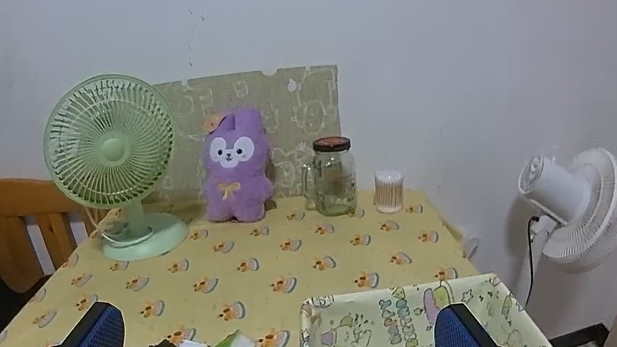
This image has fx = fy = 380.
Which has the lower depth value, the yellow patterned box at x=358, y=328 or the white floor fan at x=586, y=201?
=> The yellow patterned box
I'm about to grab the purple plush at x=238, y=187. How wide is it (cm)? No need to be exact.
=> 12 cm
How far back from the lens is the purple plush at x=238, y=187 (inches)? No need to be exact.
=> 28 in
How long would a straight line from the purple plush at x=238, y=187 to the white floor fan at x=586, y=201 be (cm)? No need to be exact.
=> 73 cm
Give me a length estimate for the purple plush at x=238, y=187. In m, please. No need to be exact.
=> 0.22 m
